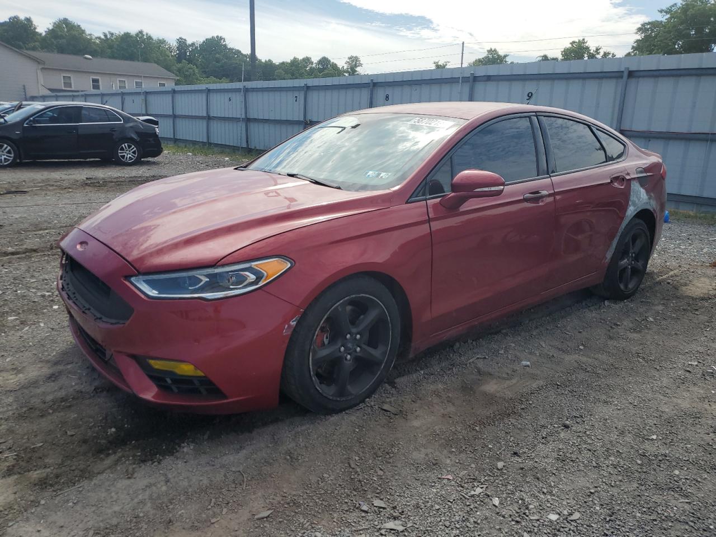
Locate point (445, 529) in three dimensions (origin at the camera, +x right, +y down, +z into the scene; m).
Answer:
(0.35, 1.03, 2.19)

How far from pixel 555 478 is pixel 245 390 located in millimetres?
1464

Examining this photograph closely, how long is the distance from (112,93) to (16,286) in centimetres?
2880

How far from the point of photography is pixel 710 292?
17.2 feet

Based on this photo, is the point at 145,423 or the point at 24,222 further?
the point at 24,222

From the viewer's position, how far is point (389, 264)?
9.51ft

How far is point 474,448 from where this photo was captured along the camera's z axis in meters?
2.71

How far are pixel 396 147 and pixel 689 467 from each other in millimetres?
2318

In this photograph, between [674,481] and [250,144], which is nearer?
[674,481]

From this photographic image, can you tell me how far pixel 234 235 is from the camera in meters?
2.58

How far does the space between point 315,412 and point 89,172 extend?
11.9 m

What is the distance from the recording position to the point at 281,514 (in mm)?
2225

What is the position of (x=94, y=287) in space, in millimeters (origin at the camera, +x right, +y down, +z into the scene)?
(-1293, 95, 2717)

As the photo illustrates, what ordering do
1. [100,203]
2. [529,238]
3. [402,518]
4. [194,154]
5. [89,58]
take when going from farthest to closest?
1. [89,58]
2. [194,154]
3. [100,203]
4. [529,238]
5. [402,518]

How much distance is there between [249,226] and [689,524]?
2.27m

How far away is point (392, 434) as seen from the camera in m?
2.80

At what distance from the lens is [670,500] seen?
2.38 metres

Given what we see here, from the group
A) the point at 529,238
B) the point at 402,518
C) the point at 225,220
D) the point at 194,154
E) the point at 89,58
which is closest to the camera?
the point at 402,518

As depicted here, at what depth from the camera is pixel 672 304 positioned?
4.89 m

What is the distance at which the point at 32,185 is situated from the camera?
34.0 ft

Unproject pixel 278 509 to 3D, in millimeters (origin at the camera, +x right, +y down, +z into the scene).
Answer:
(-323, 983, 2256)

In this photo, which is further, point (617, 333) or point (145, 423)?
point (617, 333)

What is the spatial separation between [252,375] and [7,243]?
199 inches
